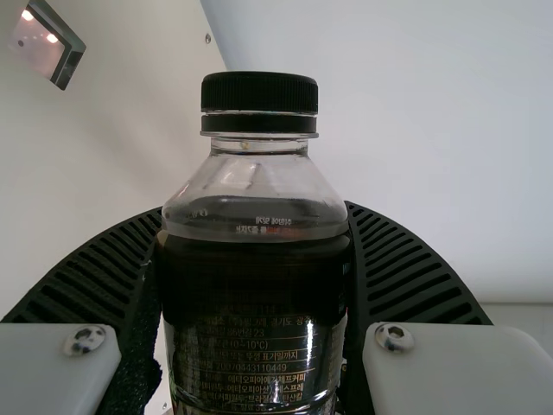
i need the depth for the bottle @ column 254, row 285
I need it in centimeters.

8.8 centimetres

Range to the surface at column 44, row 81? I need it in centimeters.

29.3 centimetres

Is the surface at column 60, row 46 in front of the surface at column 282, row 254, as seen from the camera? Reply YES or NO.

NO

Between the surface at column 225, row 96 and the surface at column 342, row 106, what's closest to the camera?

the surface at column 225, row 96

